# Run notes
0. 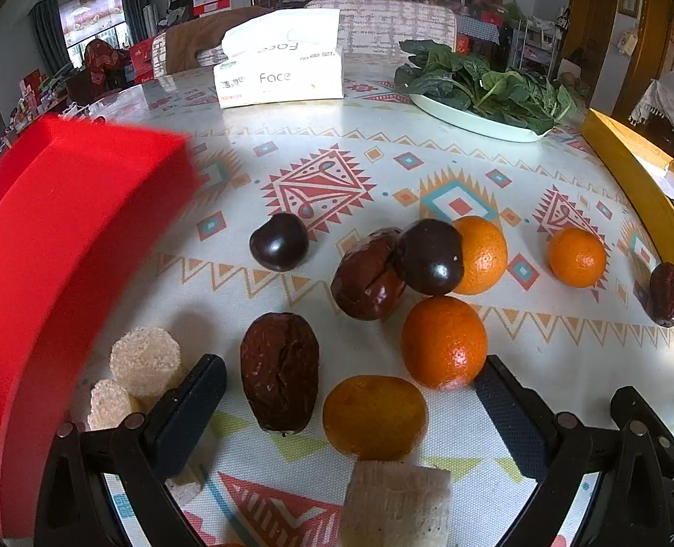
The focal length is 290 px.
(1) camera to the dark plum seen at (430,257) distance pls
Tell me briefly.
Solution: Estimated at 9.5 centimetres.
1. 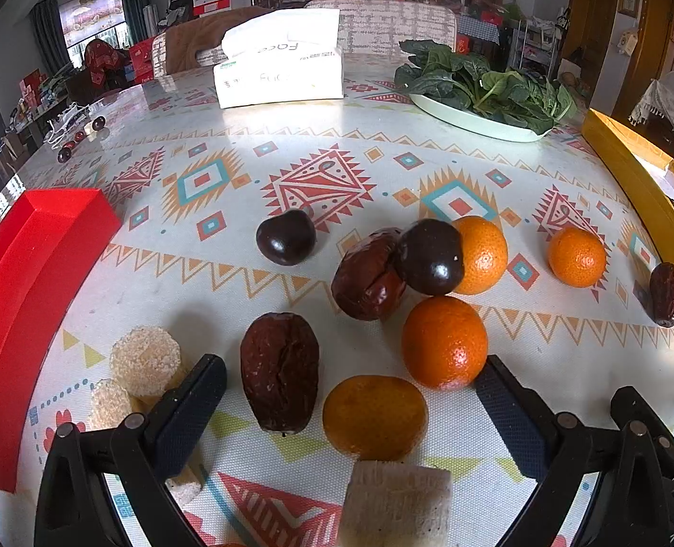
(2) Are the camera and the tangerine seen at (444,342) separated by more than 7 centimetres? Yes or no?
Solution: yes
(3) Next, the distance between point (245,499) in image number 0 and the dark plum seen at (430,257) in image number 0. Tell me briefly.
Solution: Estimated: 11.3 centimetres.
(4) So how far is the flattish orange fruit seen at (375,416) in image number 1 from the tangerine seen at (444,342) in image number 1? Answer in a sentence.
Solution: They're about 3.1 centimetres apart.
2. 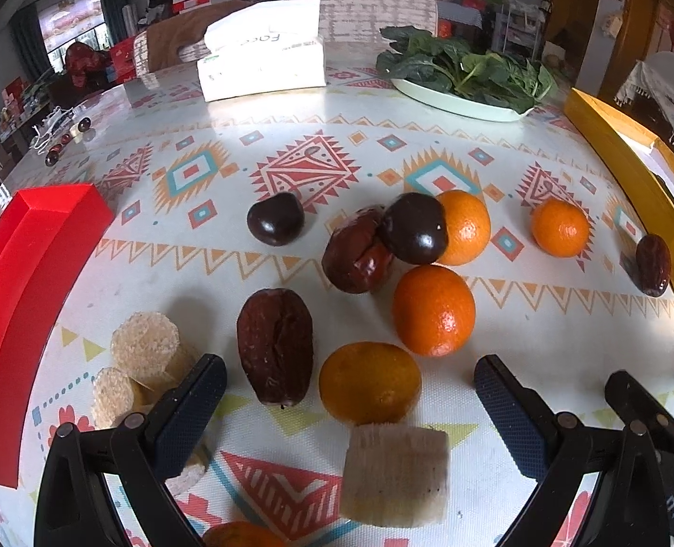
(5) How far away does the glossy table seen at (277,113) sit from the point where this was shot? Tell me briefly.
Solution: Somewhere near 23.8 centimetres.
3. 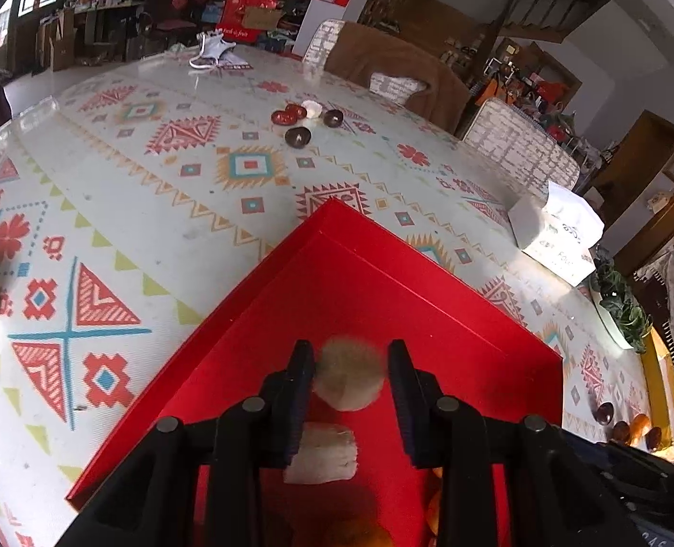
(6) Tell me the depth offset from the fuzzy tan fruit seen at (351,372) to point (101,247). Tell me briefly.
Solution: By about 4.3 centimetres.
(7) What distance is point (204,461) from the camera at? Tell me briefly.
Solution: 6.5 centimetres, roughly.
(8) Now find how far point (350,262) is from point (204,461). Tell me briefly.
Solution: Approximately 16.5 centimetres.
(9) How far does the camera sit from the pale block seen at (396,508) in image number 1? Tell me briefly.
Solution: 5.6 centimetres from the camera.
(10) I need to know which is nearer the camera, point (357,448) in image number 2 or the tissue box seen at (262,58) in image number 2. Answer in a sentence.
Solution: That would be point (357,448) in image number 2.
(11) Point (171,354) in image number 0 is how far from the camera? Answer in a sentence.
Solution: I'd say 9.5 centimetres.
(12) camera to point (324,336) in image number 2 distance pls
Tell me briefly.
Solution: About 12.1 centimetres from the camera.
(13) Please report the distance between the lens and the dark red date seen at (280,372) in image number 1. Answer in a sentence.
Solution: The dark red date seen at (280,372) in image number 1 sits about 8.9 centimetres away.
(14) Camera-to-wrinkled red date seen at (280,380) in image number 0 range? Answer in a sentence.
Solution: I'd estimate 8.9 centimetres.
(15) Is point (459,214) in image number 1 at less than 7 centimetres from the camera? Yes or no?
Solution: no
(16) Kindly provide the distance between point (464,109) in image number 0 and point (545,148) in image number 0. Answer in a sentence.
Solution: I get 9.7 centimetres.
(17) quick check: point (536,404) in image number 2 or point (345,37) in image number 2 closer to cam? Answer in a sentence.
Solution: Point (536,404) in image number 2 is nearer.
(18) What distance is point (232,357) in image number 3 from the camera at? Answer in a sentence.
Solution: It's roughly 14.3 centimetres from the lens.
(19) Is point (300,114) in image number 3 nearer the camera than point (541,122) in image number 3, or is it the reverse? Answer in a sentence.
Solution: Point (300,114) in image number 3 sits closer.
